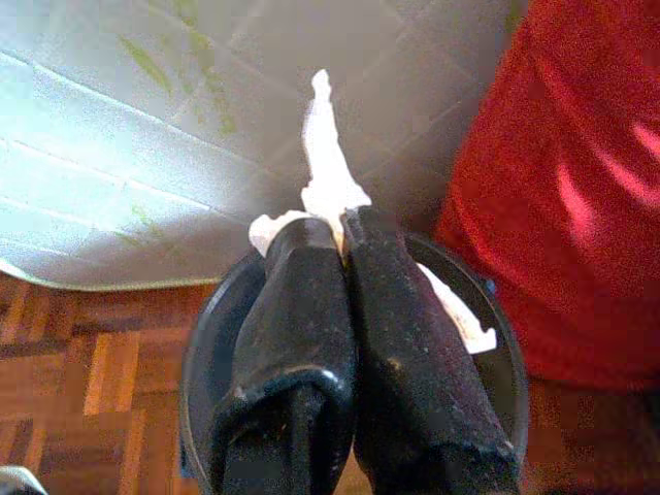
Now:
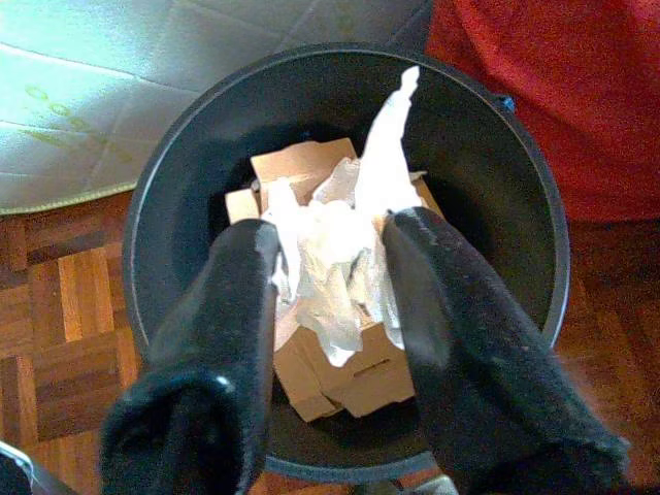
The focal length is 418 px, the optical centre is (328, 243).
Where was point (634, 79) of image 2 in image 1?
[585, 282]
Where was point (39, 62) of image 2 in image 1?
[148, 192]
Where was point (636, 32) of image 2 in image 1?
[580, 253]
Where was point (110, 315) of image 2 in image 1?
[130, 396]
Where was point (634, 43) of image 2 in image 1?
[580, 259]
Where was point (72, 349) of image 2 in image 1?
[86, 422]
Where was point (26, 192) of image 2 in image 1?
[93, 275]
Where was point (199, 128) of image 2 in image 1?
[256, 262]
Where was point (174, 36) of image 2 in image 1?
[249, 188]
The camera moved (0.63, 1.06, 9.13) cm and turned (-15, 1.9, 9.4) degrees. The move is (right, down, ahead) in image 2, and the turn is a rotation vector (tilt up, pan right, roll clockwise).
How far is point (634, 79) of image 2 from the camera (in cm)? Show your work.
Match in image 1: (585, 282)
Lens distortion: small
Corrected for the turn = (585, 282) rotated by (15, -1.9, -9.4) degrees = (566, 131)
Parallax in x = 566 - 634 = -68 px
Pixels from centre = 566 - 328 = 238 px
Depth = (focal length * move right - pixels from centre * move ahead) / parallax = (418 * 0.63 - 238 * 9.13) / (-68) = (263.34 - 2172.94) / (-68) = -1909.6 / (-68) = 28.1 cm
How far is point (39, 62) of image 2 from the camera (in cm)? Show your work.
Match in image 1: (148, 192)
Lens distortion: small
Corrected for the turn = (148, 192) rotated by (15, -1.9, -9.4) degrees = (104, 108)
Parallax in x = 104 - 39 = 65 px
Pixels from centre = 104 - 328 = -224 px
Depth = (focal length * move right - pixels from centre * move ahead) / parallax = (418 * 0.63 - (-224) * 9.13) / 65 = (263.34 - (-2045.12)) / 65 = 2308.46 / 65 = 35.5 cm
